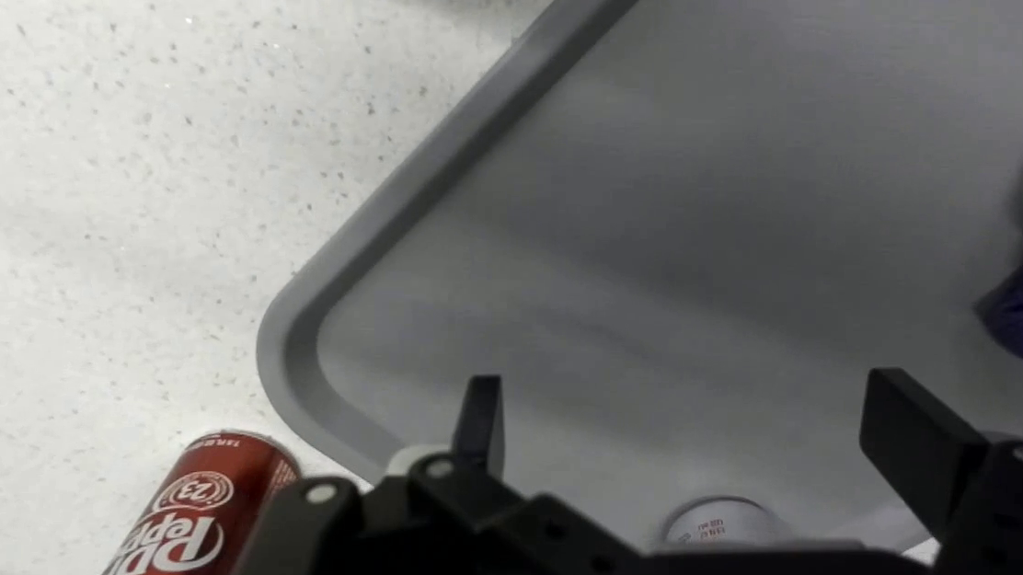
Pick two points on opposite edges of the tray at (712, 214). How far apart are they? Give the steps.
Real span: about 28.2 cm
Opposite edges: (298, 274), (1011, 274)
Span in the image = 1011 - 298 = 713 px
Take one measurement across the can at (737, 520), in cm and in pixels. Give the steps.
Real span: about 5.9 cm
Opposite edges: (667, 520), (781, 520)
Span in the image = 781 - 667 = 114 px
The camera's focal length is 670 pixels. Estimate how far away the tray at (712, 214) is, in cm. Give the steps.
Depth = focal length * real span / span in the image = 670 * 28.2 / 713 = 26.5 cm
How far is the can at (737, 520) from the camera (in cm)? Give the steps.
Depth = focal length * real span / span in the image = 670 * 5.9 / 114 = 34.7 cm
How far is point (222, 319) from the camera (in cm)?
28.5
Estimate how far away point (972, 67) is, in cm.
22.9
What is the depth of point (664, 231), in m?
0.261
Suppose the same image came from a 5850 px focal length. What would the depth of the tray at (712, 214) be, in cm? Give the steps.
Depth = focal length * real span / span in the image = 5850 * 28.2 / 713 = 231.4 cm
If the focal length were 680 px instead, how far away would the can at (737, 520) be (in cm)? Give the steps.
Depth = focal length * real span / span in the image = 680 * 5.9 / 114 = 35.2 cm
